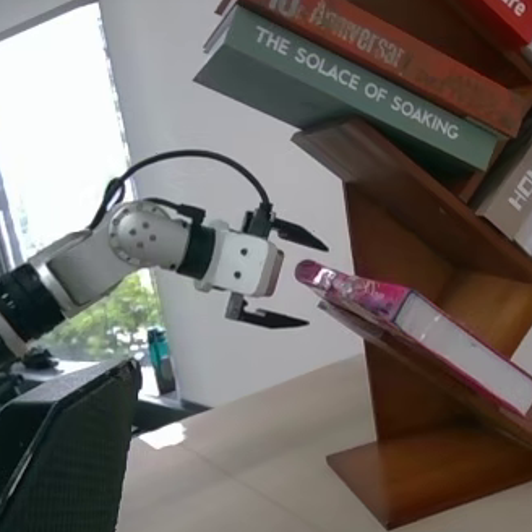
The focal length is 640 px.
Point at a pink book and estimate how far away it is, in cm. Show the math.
Pixel: (390, 305)
Endpoints: (412, 344), (436, 305)
Size in pixels = √((436 − 412)² + (344 − 305)²) = 46 px
Physical size ≈ 2.7 cm
Depth = focal length × physical size ÷ size in pixels = 640 × 2.7 ÷ 46 = 37.6 cm
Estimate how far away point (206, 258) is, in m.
0.510
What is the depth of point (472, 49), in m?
0.477
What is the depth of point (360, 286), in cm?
45.5
